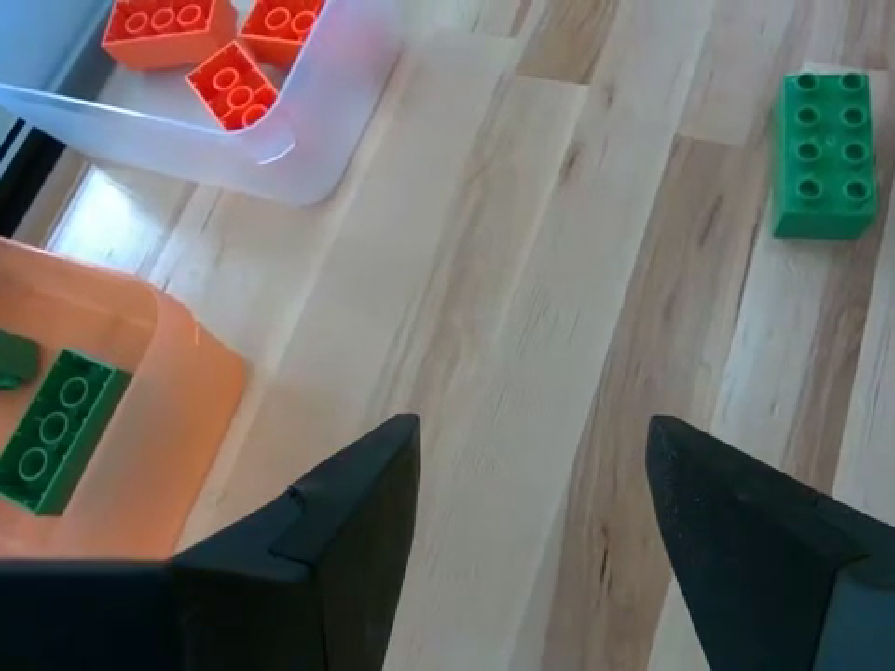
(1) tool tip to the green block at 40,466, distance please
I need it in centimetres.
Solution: 24.3
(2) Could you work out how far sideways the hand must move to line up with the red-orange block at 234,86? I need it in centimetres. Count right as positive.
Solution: -13.5
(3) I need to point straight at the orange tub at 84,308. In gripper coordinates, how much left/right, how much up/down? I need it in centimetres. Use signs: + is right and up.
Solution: [-20.6, -2.8]
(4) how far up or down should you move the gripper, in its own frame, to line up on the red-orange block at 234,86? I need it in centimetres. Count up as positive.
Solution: 7.2
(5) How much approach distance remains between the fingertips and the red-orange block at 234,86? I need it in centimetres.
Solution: 21.9
